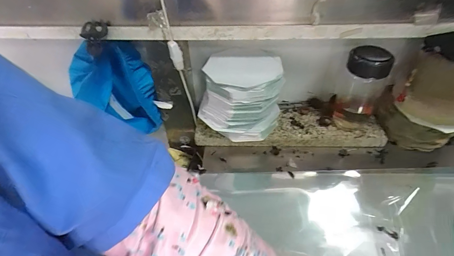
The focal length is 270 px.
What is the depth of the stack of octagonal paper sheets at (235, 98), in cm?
61.6
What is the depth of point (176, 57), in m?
0.572
